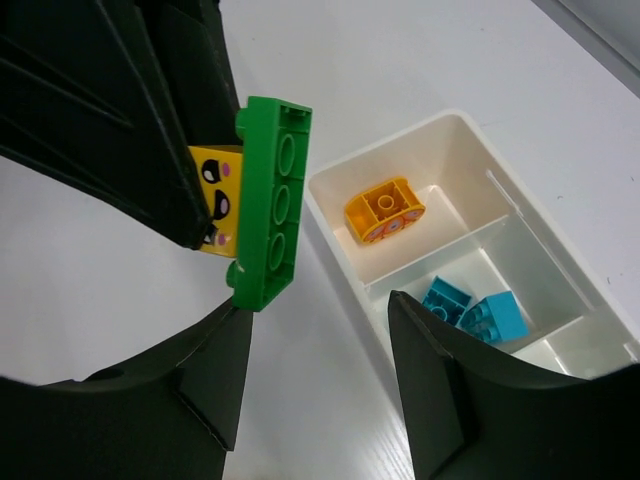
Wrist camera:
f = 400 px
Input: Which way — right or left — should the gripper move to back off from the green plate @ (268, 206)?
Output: Right.
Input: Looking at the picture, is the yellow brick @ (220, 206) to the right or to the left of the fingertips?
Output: Left.
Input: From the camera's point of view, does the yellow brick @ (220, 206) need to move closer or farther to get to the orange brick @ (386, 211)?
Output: Farther.
